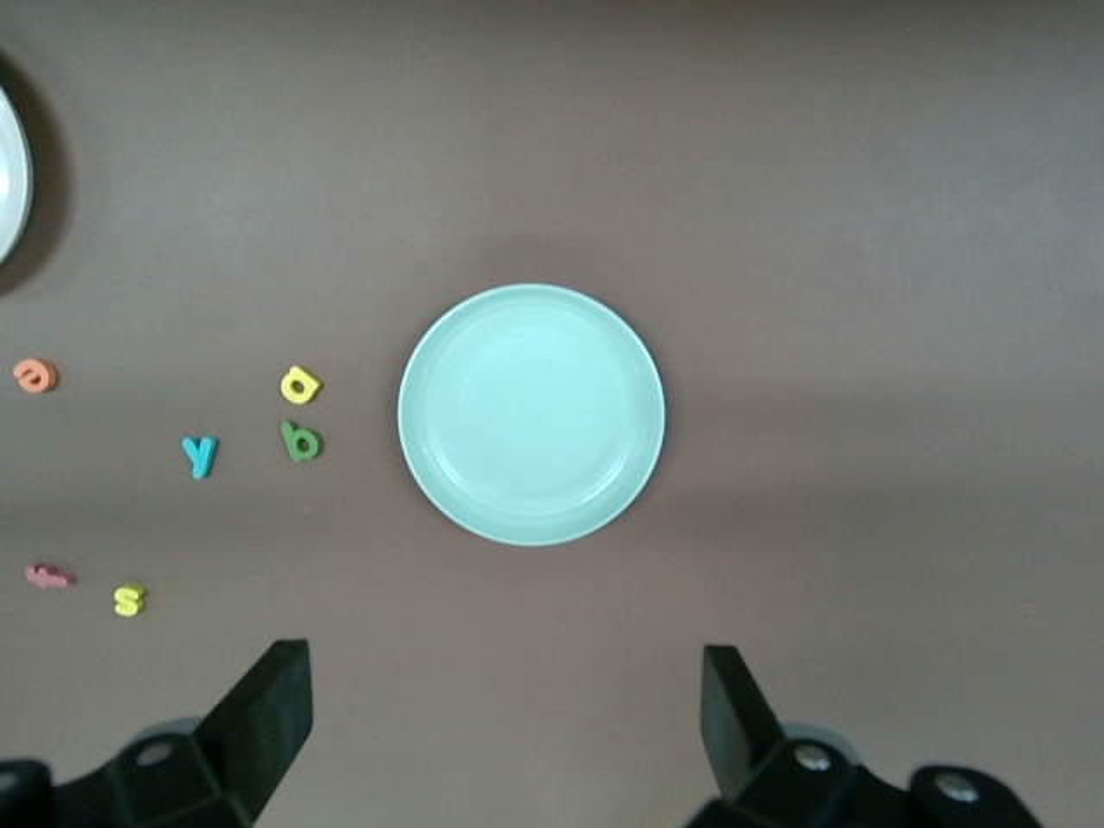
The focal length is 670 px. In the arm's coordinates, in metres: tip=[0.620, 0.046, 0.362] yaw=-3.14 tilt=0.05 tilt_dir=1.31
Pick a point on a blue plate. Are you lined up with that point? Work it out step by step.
Blue plate: pixel (530, 395)
Spot straight below the gripper: (544, 417)
Offset right in the image ≈ -0.010 m
Offset up in the image ≈ 0.017 m
Image right, in the arm's axes = (cos(yaw), sin(yaw)) = (cos(-3.14), sin(-3.14)) = (-1.000, -0.002)
Image up, in the arm's axes = (-sin(yaw), cos(yaw)) = (0.002, -1.000)
Move = offset right * image right + offset up * image up = -0.010 * (-1.000, -0.002) + 0.017 * (0.002, -1.000) = (0.010, -0.017) m
New position = tip + move = (0.620, 0.046) + (0.010, -0.017) = (0.630, 0.029) m
Length of the move = sqrt(0.010^2 + (-0.017)^2) = 0.01972 m
Lined up (within 0.02 m)? 0.01972 < 0.02, so yes
